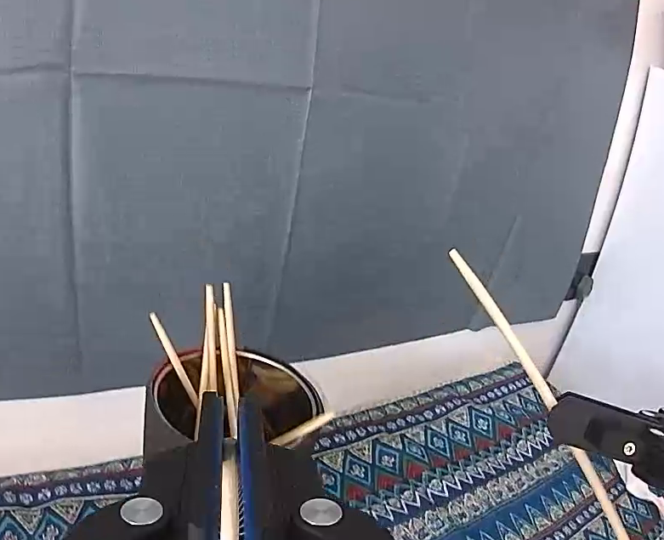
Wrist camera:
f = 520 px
The spot at x=142, y=187 is how far from the camera (centimeters)?
Answer:
approximately 40.2 centimetres
Which sits further from the lens, the spot at x=627, y=261 or the spot at x=534, y=490?
Answer:
the spot at x=627, y=261
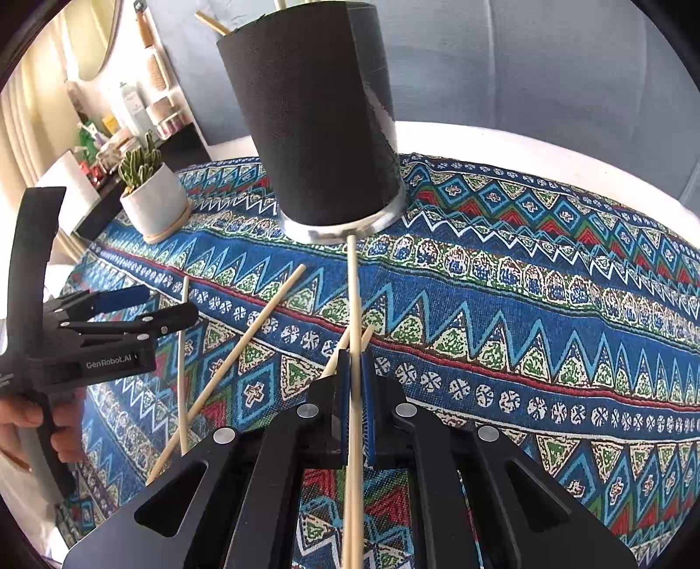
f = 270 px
The spot at x=280, y=432 is how far from the camera (centimeters)?
Answer:
approximately 6.7 centimetres
Which sits further from the lens, the spot at x=411, y=339 or the spot at x=172, y=179?
Answer:
the spot at x=172, y=179
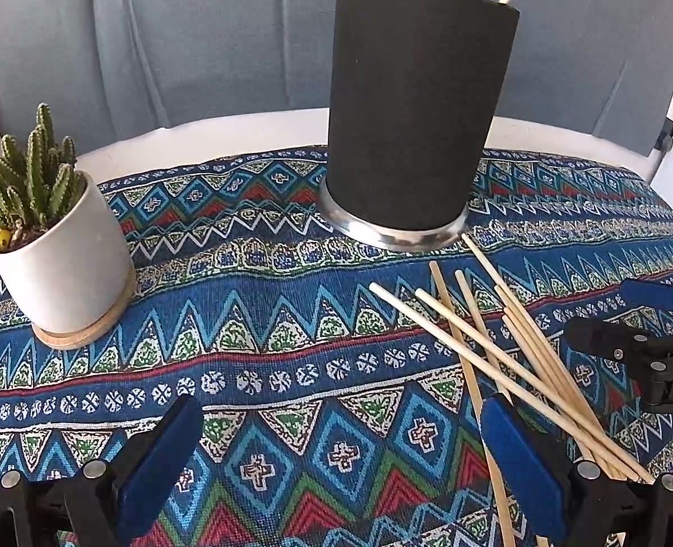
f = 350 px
The spot at x=88, y=303 is how far from the camera (centimeters)?
Answer:
approximately 15.0 centimetres
Which sits further from the lens, the spot at x=180, y=178 or the spot at x=162, y=542?
Answer:
the spot at x=180, y=178
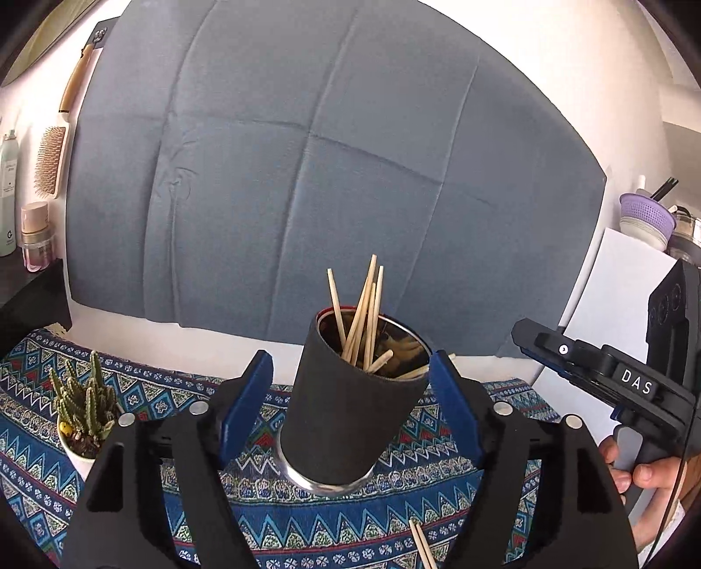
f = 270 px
The spot at x=311, y=378 is how far from the camera (centimeters)?
Answer:
approximately 18.5 centimetres
Which sits further from the lens, the spot at x=536, y=242 or the spot at x=124, y=343?
Answer:
the spot at x=536, y=242
